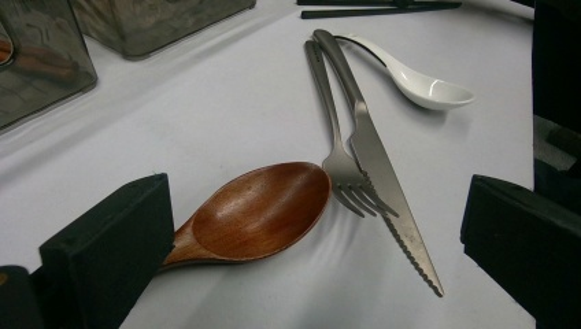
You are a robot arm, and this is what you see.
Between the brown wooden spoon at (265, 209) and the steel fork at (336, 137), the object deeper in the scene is the steel fork.
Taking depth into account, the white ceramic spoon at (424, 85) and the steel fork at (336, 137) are 9 cm apart.
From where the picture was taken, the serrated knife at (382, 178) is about 17 cm away.
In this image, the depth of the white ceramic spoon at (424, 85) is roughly 23 cm.
